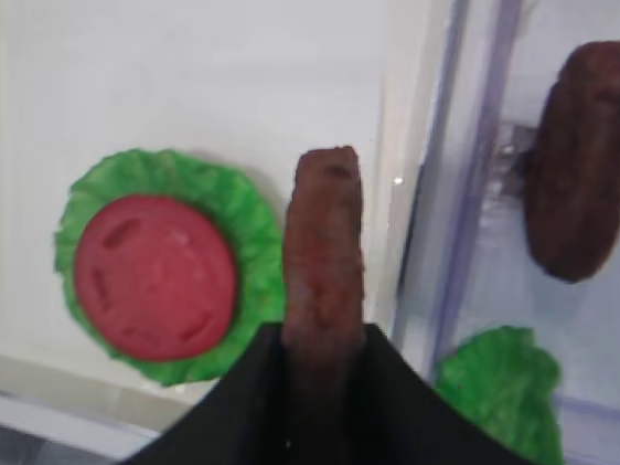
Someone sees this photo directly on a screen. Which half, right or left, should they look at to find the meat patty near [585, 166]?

right

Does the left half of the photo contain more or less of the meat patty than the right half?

less

